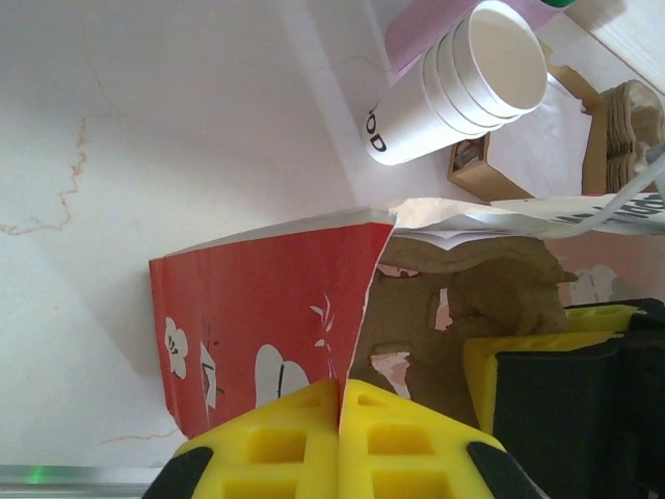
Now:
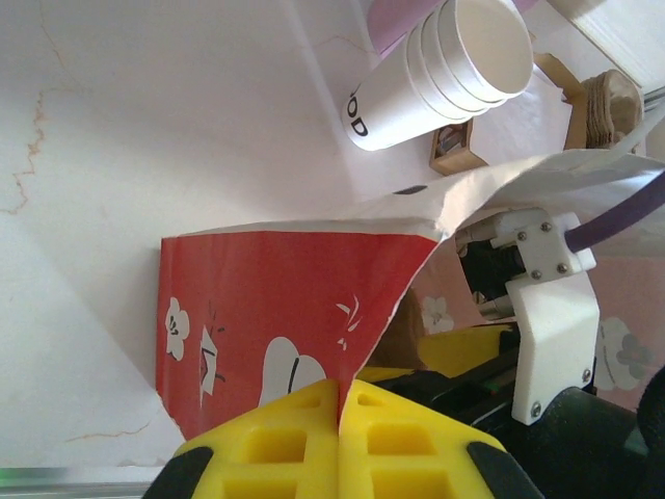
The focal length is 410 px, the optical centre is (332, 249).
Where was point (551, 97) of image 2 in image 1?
[570, 108]
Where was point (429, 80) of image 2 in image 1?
[445, 98]
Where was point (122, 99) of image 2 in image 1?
[155, 122]
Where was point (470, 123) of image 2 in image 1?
[486, 137]
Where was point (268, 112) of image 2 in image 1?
[290, 131]
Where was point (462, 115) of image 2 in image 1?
[478, 131]
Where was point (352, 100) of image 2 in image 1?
[371, 117]
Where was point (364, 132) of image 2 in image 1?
[382, 148]
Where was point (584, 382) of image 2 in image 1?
moved
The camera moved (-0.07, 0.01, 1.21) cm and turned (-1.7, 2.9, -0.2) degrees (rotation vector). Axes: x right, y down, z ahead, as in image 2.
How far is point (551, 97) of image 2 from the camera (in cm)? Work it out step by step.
Match in image 1: (570, 108)
Lens distortion: small
Without the rotation = (570, 108) rotated by (1.7, -2.9, 0.2) degrees = (546, 99)
Shift in x = 546 - 551 = -5 px, too small to triangulate
Depth: about 56.5 cm
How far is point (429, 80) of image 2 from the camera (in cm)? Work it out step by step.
Match in image 1: (445, 98)
Lens distortion: small
Without the rotation = (445, 98) rotated by (1.7, -2.9, 0.2) degrees = (425, 86)
Shift in y = 86 - 80 = 6 px, too small to triangulate
Depth: about 29.7 cm
